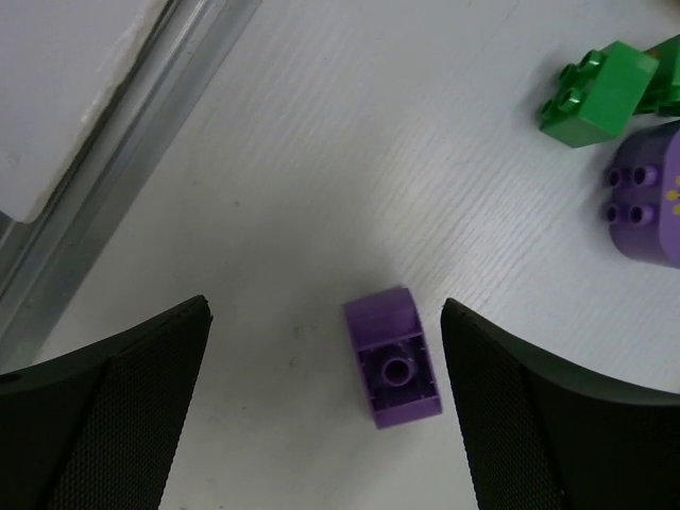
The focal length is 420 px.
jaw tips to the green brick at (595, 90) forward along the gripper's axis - 7.0 centimeters
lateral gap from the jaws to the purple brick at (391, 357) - right: 2.8 centimeters
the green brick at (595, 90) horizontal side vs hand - right
